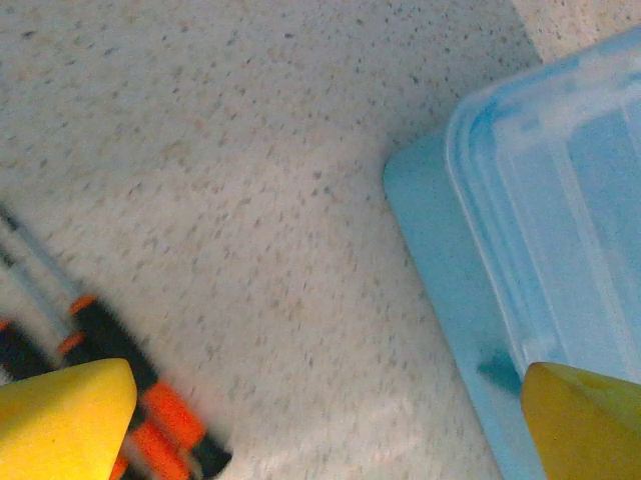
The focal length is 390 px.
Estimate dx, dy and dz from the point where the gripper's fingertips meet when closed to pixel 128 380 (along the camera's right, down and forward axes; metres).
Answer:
(-0.047, 0.000, 0.000)

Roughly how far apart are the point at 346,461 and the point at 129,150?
182mm

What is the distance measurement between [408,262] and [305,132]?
86mm

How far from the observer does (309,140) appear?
193 mm

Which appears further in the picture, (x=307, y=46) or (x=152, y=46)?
(x=307, y=46)

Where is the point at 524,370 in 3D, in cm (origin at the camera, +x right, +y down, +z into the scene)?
(7.4, 4.7, 14.0)

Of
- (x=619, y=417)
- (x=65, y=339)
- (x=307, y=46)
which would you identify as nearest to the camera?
(x=619, y=417)

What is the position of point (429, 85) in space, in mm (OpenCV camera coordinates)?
(60, -85, 213)

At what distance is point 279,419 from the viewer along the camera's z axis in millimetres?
188

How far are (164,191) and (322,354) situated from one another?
0.352ft

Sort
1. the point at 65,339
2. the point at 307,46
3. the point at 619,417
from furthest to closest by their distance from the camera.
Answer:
the point at 307,46 > the point at 65,339 > the point at 619,417

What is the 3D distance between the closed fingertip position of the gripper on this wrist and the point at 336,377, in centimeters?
10.9

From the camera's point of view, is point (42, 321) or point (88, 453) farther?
point (42, 321)

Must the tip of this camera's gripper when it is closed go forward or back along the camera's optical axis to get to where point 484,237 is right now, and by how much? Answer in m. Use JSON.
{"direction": "forward", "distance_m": 0.040}

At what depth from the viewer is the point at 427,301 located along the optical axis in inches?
8.31

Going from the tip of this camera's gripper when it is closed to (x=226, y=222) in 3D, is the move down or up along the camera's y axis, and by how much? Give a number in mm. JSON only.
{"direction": "up", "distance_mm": 42}

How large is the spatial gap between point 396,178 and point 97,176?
0.135 m

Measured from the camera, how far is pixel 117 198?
0.548 ft

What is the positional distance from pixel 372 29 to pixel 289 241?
0.120m

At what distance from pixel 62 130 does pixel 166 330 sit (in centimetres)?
9.5

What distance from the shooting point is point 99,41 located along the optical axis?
0.165m

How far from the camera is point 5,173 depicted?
15.5 cm

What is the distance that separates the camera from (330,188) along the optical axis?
196mm

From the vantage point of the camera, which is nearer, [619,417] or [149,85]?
[619,417]

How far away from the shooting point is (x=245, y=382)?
7.21 inches

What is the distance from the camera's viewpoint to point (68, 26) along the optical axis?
162 millimetres

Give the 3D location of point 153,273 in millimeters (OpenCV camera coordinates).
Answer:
(-74, 15, 171)
